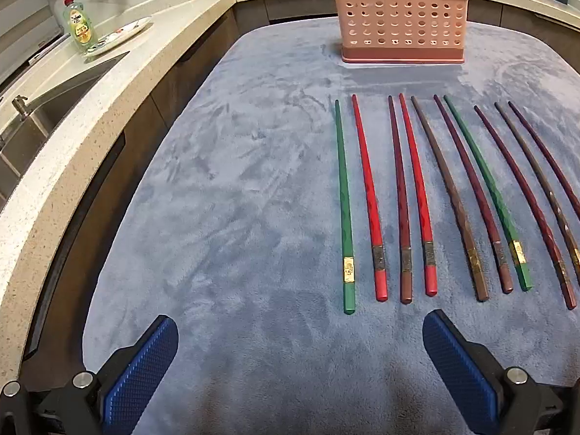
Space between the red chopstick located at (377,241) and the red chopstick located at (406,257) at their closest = 0.010 m
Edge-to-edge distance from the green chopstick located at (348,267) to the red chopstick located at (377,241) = 0.013 m
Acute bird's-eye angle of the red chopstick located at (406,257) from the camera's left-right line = 81 deg
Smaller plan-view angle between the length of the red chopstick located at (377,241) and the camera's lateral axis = 87 deg
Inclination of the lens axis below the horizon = 52 deg
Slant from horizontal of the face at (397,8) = 90 deg
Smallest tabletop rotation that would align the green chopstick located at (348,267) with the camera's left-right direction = 87 deg
